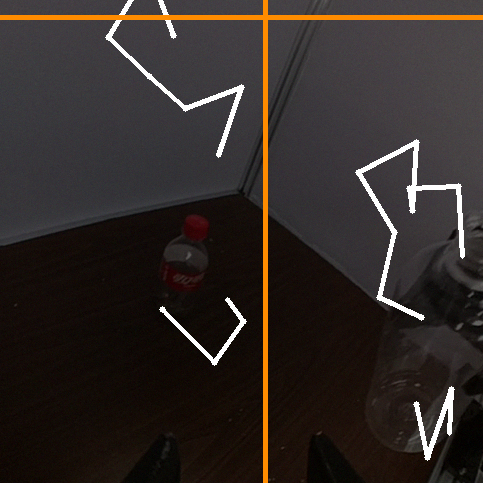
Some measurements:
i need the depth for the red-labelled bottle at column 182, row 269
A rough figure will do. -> ~455 mm
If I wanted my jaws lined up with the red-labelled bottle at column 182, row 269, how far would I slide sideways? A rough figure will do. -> left by 79 mm
